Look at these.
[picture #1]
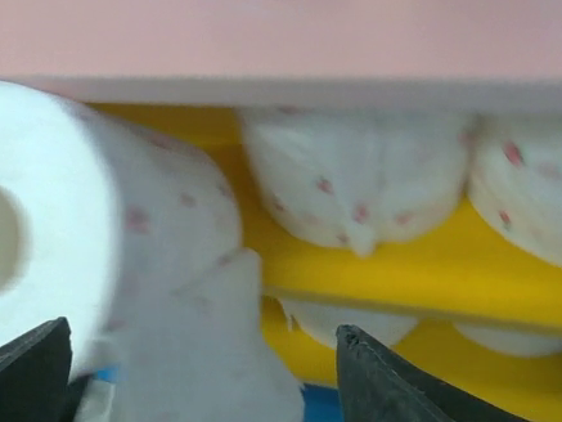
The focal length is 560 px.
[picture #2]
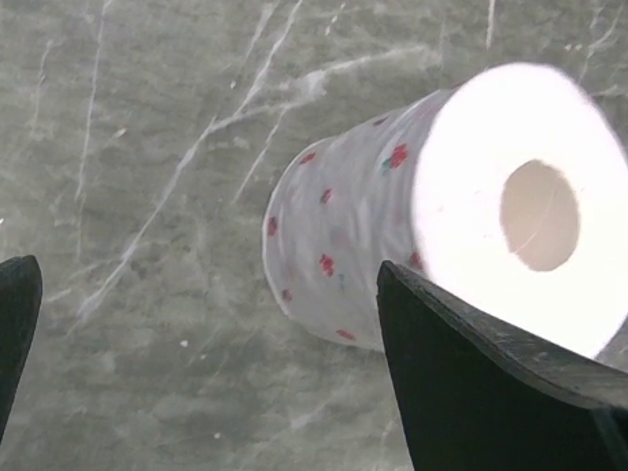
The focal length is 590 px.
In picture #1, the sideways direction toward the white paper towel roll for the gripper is left.
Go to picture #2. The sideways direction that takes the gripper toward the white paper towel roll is right.
